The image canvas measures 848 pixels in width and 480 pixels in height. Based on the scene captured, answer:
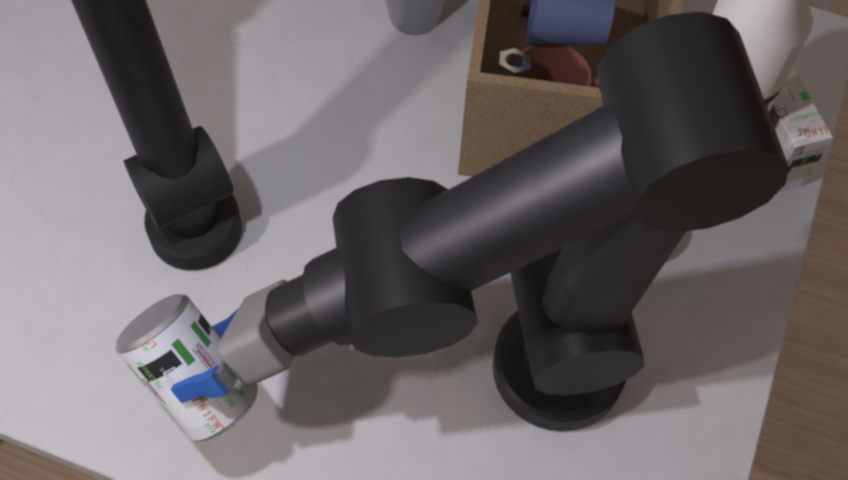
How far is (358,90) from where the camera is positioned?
4.088ft

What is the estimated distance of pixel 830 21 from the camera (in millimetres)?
1311

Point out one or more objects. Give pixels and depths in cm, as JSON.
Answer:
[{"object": "can", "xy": [179, 356], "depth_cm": 90.4}]

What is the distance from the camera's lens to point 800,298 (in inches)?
85.74

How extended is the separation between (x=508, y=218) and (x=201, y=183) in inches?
15.06

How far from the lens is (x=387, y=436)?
105.3 centimetres

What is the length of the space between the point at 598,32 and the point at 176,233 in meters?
0.475

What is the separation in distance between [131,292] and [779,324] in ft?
2.162

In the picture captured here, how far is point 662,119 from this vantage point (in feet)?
2.228

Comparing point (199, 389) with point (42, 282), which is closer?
point (199, 389)

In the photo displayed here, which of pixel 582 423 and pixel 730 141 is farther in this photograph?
pixel 582 423

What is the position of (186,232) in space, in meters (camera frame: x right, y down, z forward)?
(-0.237, -0.007, 1.099)

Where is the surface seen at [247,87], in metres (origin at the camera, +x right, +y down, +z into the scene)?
(-0.199, -0.172, 1.244)

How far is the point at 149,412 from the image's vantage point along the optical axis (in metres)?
1.059

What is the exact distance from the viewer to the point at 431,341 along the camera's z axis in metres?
0.858

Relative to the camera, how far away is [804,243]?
1165mm

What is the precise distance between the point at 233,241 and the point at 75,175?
200 mm
